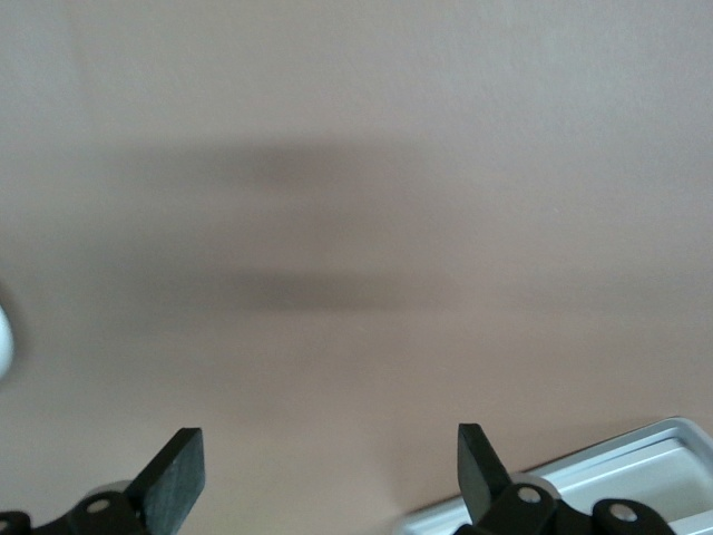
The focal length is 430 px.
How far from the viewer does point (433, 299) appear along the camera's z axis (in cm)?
34.4

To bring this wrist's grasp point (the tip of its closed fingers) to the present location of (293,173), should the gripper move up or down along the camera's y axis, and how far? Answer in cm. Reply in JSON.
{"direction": "up", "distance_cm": 13.5}

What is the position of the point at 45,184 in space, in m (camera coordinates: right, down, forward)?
(-0.246, -0.069, 0.334)

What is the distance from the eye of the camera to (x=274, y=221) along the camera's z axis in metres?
0.33

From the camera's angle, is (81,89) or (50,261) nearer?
(81,89)

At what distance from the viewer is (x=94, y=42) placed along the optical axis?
11.55 inches

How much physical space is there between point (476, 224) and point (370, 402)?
0.18m

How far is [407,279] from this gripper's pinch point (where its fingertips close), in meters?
0.19

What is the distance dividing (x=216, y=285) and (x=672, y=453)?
398mm

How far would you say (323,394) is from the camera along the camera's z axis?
38.6 centimetres

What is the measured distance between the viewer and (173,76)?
297 mm

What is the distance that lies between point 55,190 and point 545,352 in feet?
1.35

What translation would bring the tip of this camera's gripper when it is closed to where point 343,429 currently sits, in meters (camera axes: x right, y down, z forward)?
(-0.005, 0.084, 0.235)

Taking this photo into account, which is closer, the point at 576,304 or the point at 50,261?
the point at 576,304

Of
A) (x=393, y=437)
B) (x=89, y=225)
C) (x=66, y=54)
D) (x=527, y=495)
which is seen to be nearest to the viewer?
(x=527, y=495)

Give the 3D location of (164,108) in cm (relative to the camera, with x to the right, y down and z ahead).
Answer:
(-13.9, -11.7, 30.6)

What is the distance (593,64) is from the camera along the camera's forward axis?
275 millimetres

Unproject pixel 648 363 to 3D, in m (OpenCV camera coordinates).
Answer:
(0.236, 0.075, 0.350)

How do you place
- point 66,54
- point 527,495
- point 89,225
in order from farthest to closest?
1. point 89,225
2. point 66,54
3. point 527,495

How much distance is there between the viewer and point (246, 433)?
1.346 feet

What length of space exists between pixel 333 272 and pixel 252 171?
0.322 feet

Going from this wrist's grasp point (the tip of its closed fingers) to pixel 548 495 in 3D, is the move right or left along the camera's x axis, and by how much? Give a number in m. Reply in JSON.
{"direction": "right", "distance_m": 0.056}

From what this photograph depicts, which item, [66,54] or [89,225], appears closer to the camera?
[66,54]

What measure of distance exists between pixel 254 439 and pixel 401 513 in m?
0.17

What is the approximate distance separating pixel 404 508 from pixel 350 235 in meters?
0.29

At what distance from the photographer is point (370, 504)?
0.43 meters

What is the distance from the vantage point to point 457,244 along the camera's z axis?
1.071 feet
